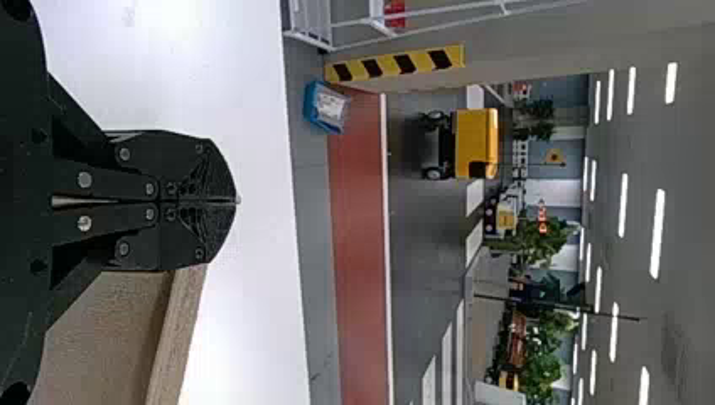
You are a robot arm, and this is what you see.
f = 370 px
Length of the yellow machine at x=474, y=122 (meters)? Tell me briefly. Answer: Probably 0.68 meters.
